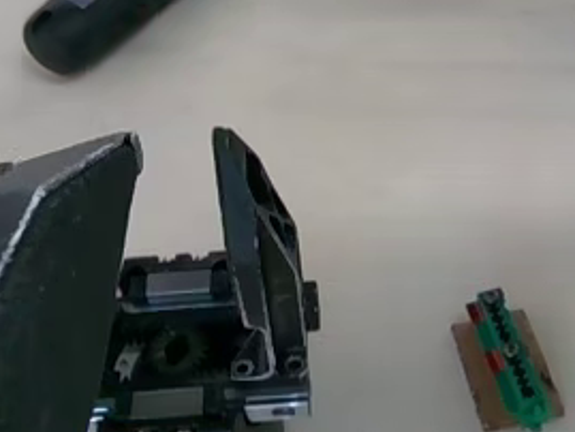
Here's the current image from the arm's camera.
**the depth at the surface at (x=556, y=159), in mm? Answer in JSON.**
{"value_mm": 345}

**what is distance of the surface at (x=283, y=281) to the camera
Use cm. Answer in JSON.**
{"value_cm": 21.2}

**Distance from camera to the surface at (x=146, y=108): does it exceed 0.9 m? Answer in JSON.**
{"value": false}

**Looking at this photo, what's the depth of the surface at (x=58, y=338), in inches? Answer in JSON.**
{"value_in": 3.1}

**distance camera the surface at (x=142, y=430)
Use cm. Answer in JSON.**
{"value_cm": 22.7}

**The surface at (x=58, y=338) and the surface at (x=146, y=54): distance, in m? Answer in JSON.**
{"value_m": 0.342}

